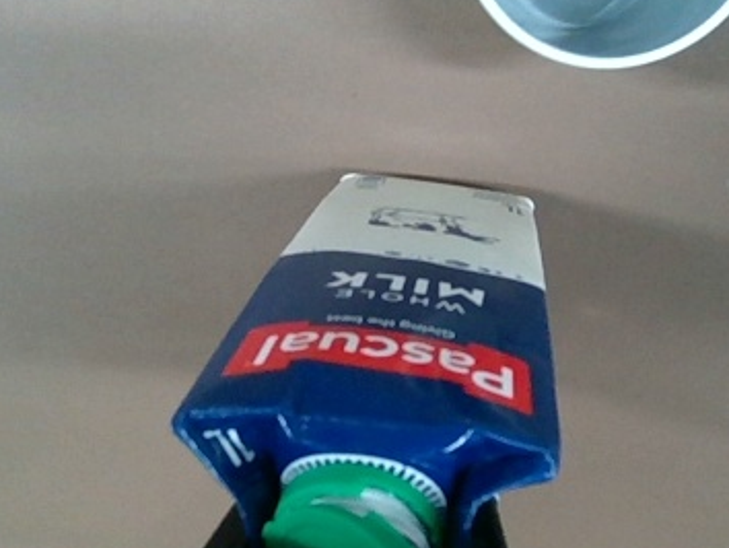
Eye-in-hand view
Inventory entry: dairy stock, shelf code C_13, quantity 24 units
When you look at this picture and think about how far things are from the camera, which would you say is nearer, point (x=417, y=338) or point (x=462, y=52)? Answer: point (x=417, y=338)
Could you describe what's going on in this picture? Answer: A blue and white carton of Pascual whole milk with a green cap is seen from above, with its cap toward the bottom of the picture. It is over a plain brownish surface, and part of a round, white-rimmed container shows at the top right.
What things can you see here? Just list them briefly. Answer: Milk carton, round white-rimmed container, brownish surface
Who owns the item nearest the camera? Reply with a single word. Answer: Unknown
What's the z-distance of the milk located at (x=379, y=353) from the camera (centimetres)? Answer: 14.6
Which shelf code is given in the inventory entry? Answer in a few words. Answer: C_13
Going by depth from the camera, is point (x=641, y=167) the nearer one relative to point (x=147, y=314)? Answer: Yes
